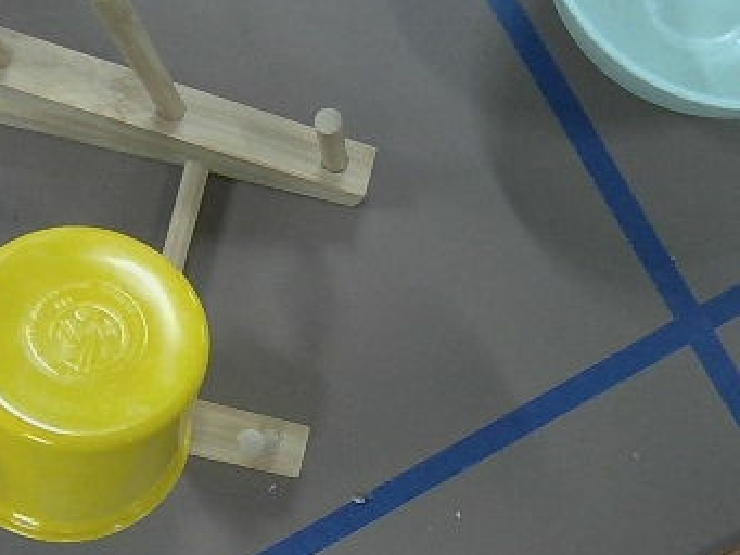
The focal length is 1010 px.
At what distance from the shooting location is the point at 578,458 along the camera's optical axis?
1.170ft

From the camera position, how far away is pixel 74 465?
25.5 centimetres

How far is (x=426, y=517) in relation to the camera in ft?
1.160

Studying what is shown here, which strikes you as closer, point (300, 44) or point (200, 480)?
point (200, 480)

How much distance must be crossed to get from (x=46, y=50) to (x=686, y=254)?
0.761 ft

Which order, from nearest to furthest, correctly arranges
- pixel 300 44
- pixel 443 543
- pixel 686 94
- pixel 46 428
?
pixel 46 428 → pixel 686 94 → pixel 443 543 → pixel 300 44

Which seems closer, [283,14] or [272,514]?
[272,514]

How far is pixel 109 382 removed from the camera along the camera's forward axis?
256 mm

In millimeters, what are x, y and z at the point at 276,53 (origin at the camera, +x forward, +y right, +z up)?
(381, -35, 83)

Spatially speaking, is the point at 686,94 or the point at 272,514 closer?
the point at 686,94

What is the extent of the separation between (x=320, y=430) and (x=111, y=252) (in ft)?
0.385

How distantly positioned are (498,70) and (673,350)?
0.121 metres

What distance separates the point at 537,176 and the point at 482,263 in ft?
0.124

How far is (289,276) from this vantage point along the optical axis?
14.48 inches

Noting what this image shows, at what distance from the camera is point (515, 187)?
0.372 meters

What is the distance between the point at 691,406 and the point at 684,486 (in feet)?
0.094

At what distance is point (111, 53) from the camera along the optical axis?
15.04 inches

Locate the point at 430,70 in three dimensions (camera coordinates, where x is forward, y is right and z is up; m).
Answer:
(0.379, 0.022, 0.076)

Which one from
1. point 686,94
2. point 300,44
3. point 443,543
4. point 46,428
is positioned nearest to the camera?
point 46,428

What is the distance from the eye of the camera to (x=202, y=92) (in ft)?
1.134

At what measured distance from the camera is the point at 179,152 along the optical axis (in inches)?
14.02

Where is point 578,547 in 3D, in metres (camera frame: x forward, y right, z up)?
(0.351, 0.074, -0.096)

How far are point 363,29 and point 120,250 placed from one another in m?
0.151
